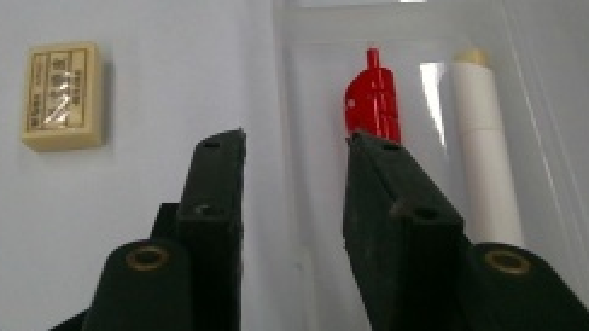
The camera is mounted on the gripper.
End to end, the small cream eraser spans about 3 centimetres.
